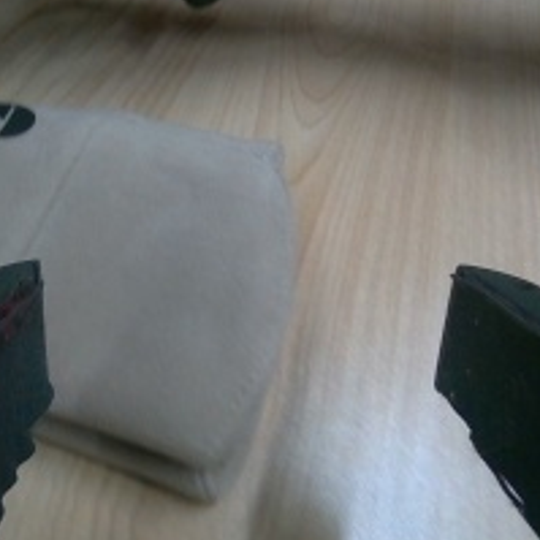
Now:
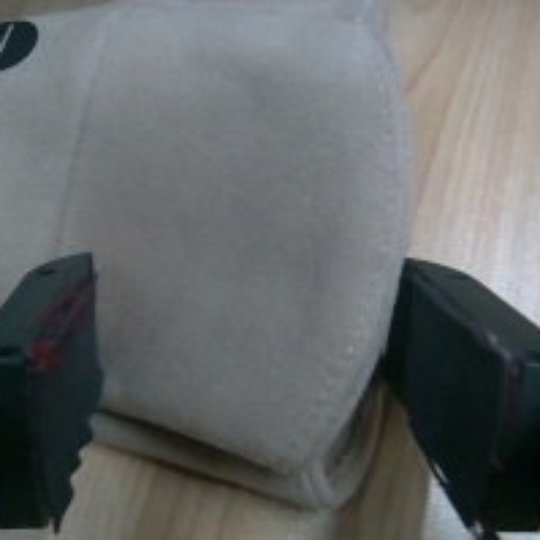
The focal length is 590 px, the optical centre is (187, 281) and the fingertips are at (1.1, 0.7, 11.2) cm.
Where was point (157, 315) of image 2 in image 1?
[96, 335]
